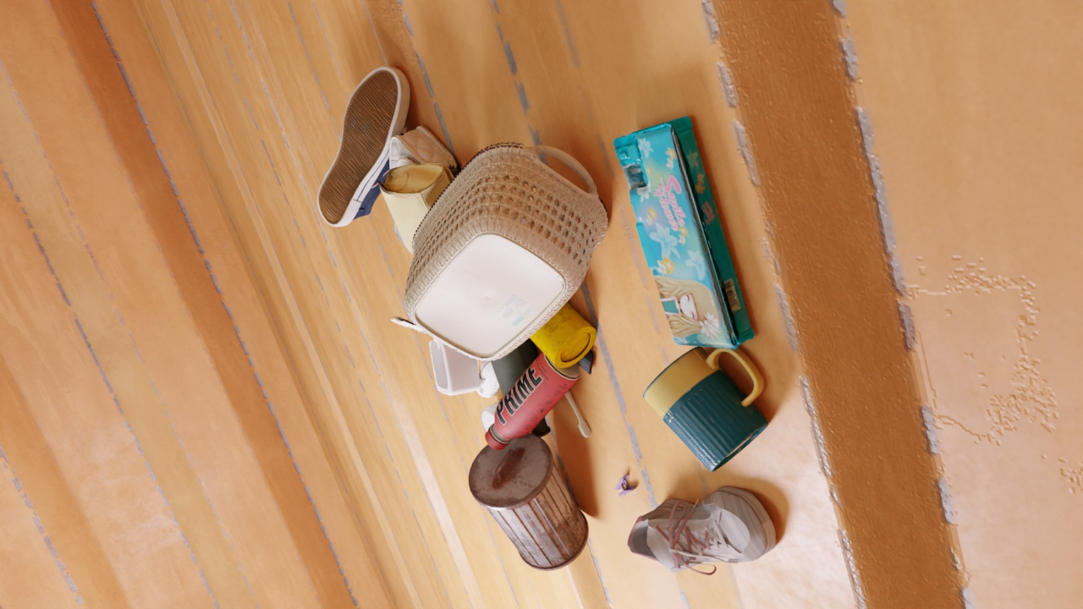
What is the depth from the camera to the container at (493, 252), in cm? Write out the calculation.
Opposite edges: (566, 153), (441, 342)
True size across the line of sight ≈ 26.0 cm
Size in pixels = sqrt((566 - 441)^2 + (342 - 153)^2) = 227 px
Focal length ≈ 780 px
Depth = focal length * true size / size in pixels = 780 * 26.0 / 227 = 89.3 cm
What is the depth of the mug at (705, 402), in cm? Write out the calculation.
Opposite edges: (677, 357), (752, 441)
True size across the line of sight ≈ 11.6 cm
Size in pixels = sqrt((752 - 677)^2 + (441 - 357)^2) = 113 px
Depth = focal length * true size / size in pixels = 780 * 11.6 / 113 = 80.1 cm
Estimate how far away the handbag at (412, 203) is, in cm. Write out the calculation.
Opposite edges: (447, 166), (403, 246)
True size across the line of sight ≈ 12.6 cm
Size in pixels = sqrt((447 - 403)^2 + (246 - 166)^2) = 91 px
Depth = focal length * true size / size in pixels = 780 * 12.6 / 91 = 108.0 cm
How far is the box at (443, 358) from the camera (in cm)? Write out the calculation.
Opposite edges: (391, 321), (480, 375)
True size across the line of sight ≈ 17.5 cm
Size in pixels = sqrt((480 - 391)^2 + (375 - 321)^2) = 104 px
Depth = focal length * true size / size in pixels = 780 * 17.5 / 104 = 131.2 cm
